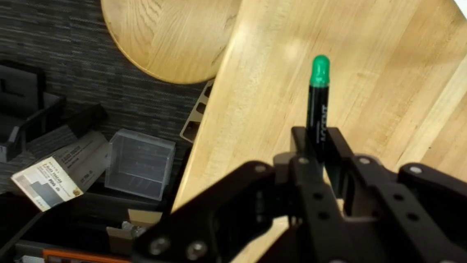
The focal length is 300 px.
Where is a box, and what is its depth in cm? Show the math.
Location: (59, 178)
Endpoints: (54, 152), (79, 195)
Apparent span = √((79 − 54)² + (195 − 152)²) = 50 px
True span ≈ 20.7 cm
Distance = focal length × true span ÷ apparent span = 300 × 20.7 ÷ 50 = 124.2 cm
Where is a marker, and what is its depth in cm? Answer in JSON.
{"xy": [320, 80], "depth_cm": 14.7}
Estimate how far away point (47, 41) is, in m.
1.367
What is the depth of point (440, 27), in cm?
33.8
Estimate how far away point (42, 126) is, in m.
1.344
